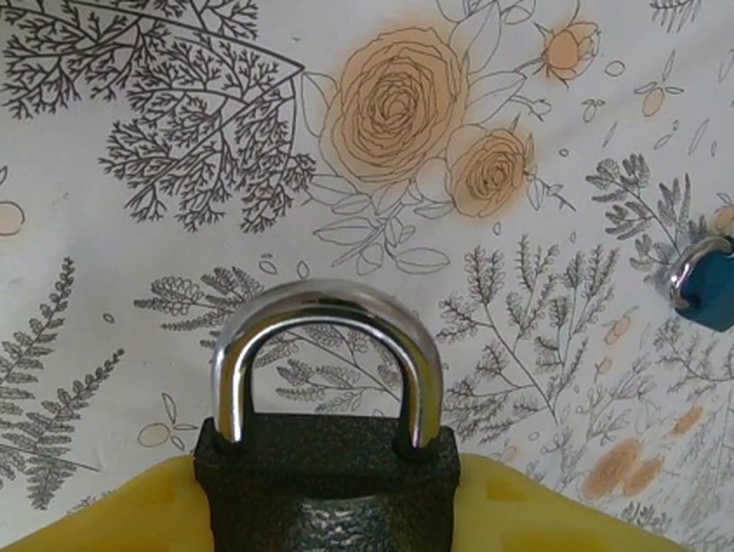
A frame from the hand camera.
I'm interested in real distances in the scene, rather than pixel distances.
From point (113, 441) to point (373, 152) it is 3.8in.
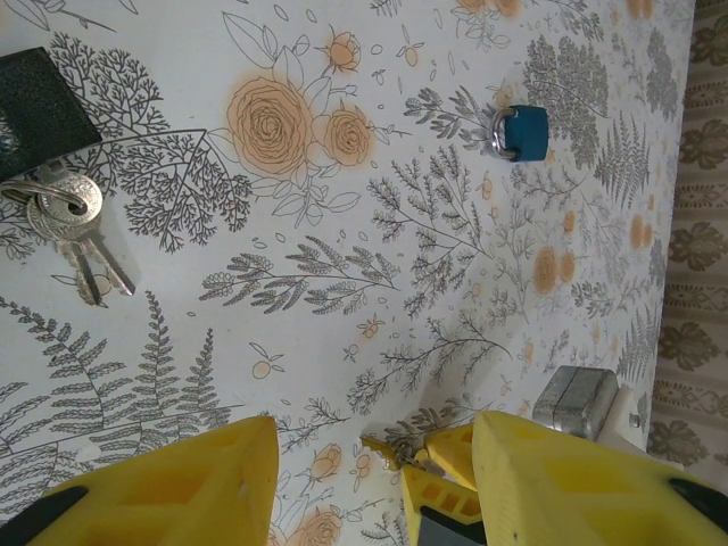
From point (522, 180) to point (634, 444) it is 7.8in.
